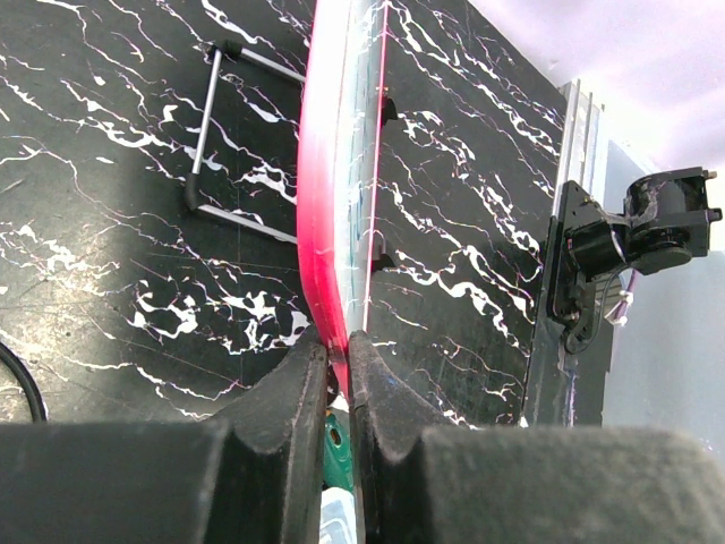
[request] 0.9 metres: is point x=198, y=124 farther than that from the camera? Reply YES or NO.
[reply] NO.
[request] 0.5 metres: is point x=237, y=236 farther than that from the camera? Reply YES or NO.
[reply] NO.
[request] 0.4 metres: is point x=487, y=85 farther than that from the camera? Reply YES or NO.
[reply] YES.
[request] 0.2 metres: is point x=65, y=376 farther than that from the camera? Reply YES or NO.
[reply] YES.
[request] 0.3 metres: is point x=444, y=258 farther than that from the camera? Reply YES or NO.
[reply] YES.
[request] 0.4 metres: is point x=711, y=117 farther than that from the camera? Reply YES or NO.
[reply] YES.
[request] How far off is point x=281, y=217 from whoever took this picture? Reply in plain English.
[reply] About 0.377 metres.
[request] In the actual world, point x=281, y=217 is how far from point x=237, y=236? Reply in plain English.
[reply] 0.041 metres
